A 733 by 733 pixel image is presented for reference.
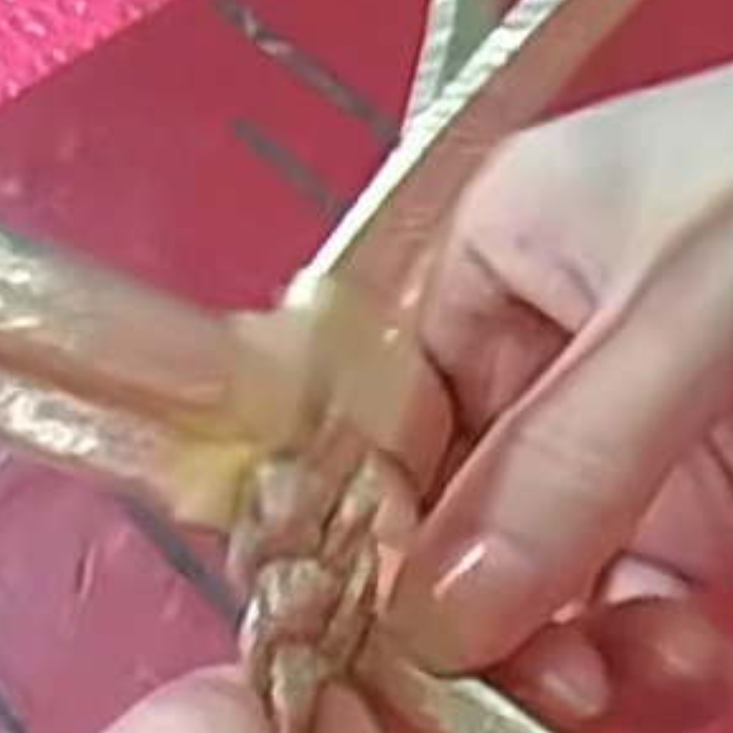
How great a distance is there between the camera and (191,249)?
36.4 cm

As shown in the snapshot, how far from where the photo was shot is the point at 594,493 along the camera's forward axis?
0.595 feet

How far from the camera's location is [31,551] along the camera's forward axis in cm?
32.7

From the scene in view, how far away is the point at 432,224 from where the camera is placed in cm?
21.1

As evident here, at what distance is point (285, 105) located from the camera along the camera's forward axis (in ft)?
1.252

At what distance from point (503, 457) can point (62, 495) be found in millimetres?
164

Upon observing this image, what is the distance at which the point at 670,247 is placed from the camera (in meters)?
0.189

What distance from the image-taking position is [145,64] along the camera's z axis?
38.6cm

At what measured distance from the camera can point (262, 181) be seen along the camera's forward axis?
37.1 centimetres

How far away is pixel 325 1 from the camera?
0.393m

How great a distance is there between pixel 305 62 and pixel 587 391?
216 millimetres

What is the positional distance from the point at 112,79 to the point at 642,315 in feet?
0.730

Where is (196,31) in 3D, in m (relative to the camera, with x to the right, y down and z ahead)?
(-0.038, -0.075, 0.391)

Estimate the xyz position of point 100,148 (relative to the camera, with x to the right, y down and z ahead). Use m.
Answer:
(-0.057, -0.047, 0.372)

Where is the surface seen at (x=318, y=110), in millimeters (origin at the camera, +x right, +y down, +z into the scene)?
(-11, -56, 380)
